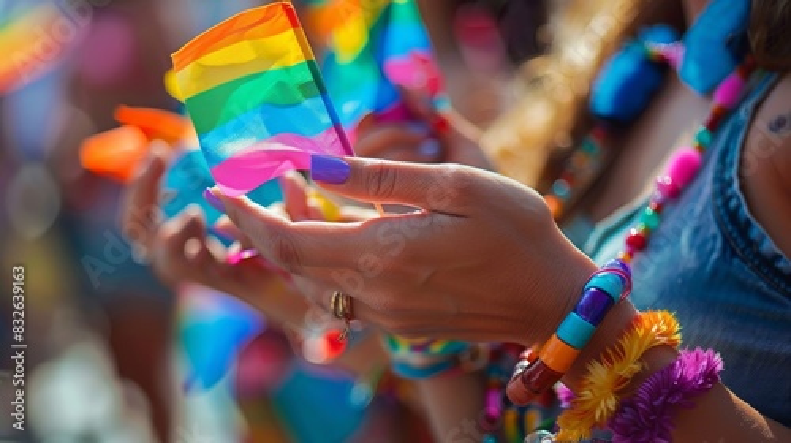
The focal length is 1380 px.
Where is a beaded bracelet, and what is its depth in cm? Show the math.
Pixel: (570, 334)
Edge pixels: (513, 402), (627, 265)
Size in pixels = √((627 − 513)² + (402 − 265)²) = 178 px
Physical size ≈ 6.7 cm
Depth = focal length × physical size / size in pixels = 1380 × 6.7 / 178 = 51.9 cm
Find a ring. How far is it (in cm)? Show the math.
Pixel: (342, 312)
Edge pixels: (337, 291), (347, 337)
Size in pixels = √((347 − 337)² + (337 − 291)²) = 47 px
Physical size ≈ 1.9 cm
Depth = focal length × physical size / size in pixels = 1380 × 1.9 / 47 = 55.8 cm
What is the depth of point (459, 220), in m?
0.52
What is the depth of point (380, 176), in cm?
52.1
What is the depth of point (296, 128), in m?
0.56
